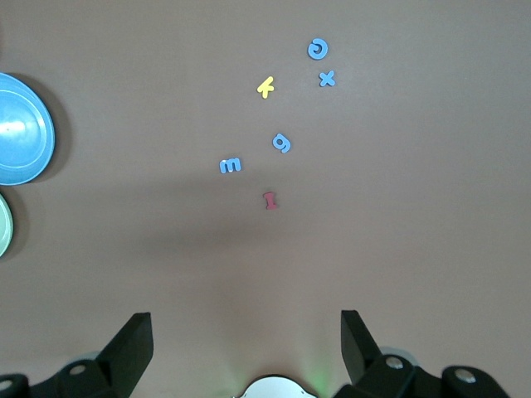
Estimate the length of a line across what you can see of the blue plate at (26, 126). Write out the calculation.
Actual size ~ 16.9 cm
Opposite edges: (27, 86), (27, 182)
Size in pixels = 182 - 86 = 96 px
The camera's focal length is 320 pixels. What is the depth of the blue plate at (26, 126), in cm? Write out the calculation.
Depth = focal length * actual size / size in pixels = 320 * 16.9 / 96 = 56.3 cm
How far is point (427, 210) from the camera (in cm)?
59.6
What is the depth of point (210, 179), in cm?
59.8
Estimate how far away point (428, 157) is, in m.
0.573
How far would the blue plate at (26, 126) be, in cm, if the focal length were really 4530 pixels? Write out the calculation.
Depth = focal length * actual size / size in pixels = 4530 * 16.9 / 96 = 797.5 cm
